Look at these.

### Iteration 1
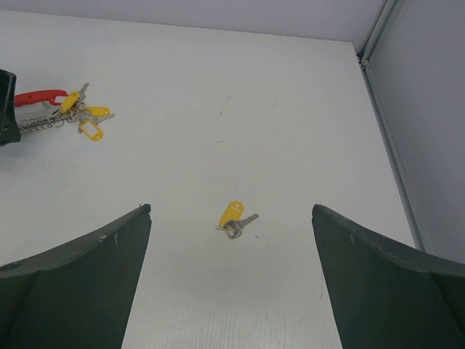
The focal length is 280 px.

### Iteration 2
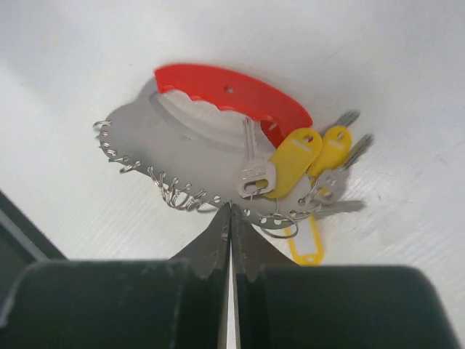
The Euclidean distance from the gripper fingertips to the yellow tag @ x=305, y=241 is 8.2cm.
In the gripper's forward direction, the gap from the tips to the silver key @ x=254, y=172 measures 1.6cm.
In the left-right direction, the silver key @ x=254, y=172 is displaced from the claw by 1.3cm to the right.
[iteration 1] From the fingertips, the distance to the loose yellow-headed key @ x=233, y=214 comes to 24.7cm.
